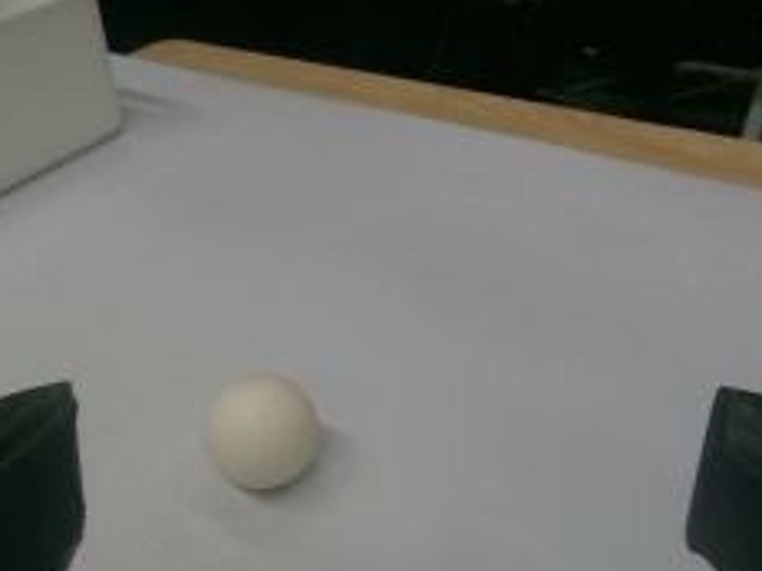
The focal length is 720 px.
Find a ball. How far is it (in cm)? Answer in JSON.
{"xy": [265, 434], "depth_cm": 23.2}
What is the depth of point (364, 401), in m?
0.285
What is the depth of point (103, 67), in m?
0.464
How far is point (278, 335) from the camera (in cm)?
32.0
